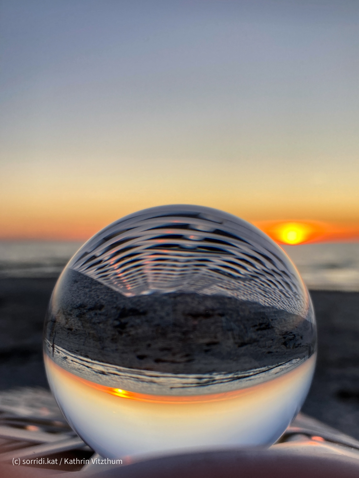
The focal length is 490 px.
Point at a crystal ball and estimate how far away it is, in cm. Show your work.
Position in the image: (179, 335)
Opposite edges: (45, 350), (313, 319)
Size in the image = √((313 - 45)² + (350 - 319)²) = 270 px
Actual size ≈ 7.9 cm
Depth = focal length · actual size / size in the image = 490 · 7.9 / 270 = 14.3 cm
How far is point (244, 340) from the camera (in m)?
0.14
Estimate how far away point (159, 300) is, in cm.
14.1
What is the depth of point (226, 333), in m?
0.14
